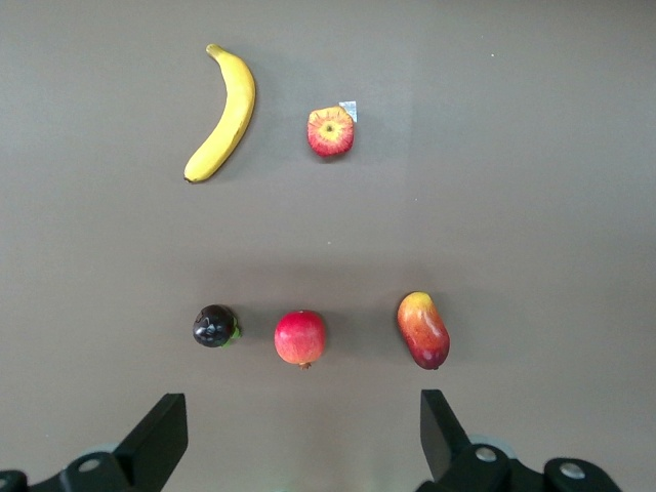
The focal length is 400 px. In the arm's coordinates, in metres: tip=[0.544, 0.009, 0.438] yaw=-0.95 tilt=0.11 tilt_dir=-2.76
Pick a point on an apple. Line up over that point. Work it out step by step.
Apple: at (329, 123)
Where the gripper would land: (332, 233)
Error right in the image ≈ 0.002 m
Error up in the image ≈ 0.154 m
Image right, in the arm's axes = (cos(yaw), sin(yaw)) = (cos(-0.95), sin(-0.95)) = (0.582, -0.813)
Image up, in the arm's axes = (-sin(yaw), cos(yaw)) = (0.813, 0.582)
Move = error right × image right + error up × image up = 0.002 × (0.582, -0.813) + 0.154 × (0.813, 0.582) = (0.126, 0.088) m
Target = tip + move = (0.544, 0.009) + (0.126, 0.088) = (0.670, 0.097) m
Length of the move = √(0.126² + 0.088²) = 0.154 m
Lined up before moving (within 0.02 m)? 0.154 ≥ 0.02, so no
